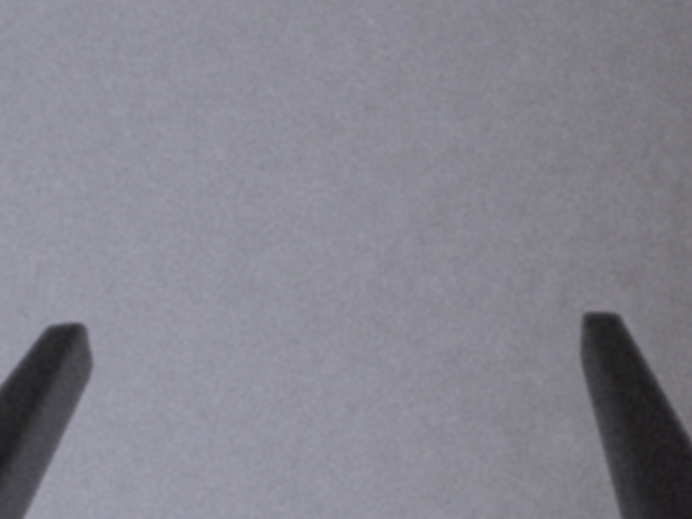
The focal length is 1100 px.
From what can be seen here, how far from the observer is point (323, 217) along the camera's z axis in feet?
1.42

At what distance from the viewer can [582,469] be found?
0.48 meters

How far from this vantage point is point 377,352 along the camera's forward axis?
46.1 cm

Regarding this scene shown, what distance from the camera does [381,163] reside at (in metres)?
0.42

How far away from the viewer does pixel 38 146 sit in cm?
42.7

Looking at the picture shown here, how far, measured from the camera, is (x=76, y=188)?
0.43 m
